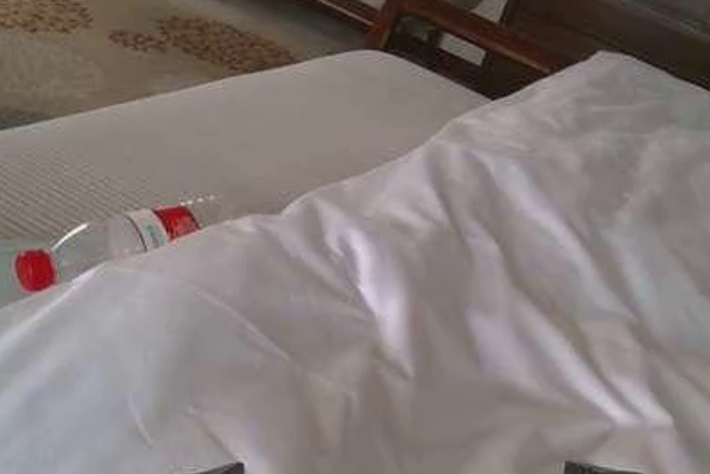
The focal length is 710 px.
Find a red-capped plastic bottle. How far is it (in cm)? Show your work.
Pixel: (133, 233)
Opposite edges: (17, 273), (215, 200)
Span in the image = sqrt((215 - 17)^2 + (273 - 200)^2) = 211 px
Actual span ≈ 18.9 cm
Distance = focal length * actual span / span in the image = 710 * 18.9 / 211 = 63.6 cm
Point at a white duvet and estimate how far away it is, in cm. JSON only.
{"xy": [617, 270], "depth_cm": 56.0}
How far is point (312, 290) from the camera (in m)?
0.378
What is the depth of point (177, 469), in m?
0.246
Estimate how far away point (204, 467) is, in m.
0.252
